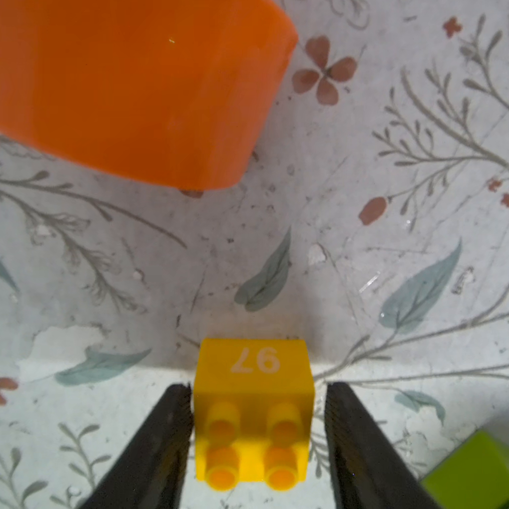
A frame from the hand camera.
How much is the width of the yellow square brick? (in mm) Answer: 29 mm
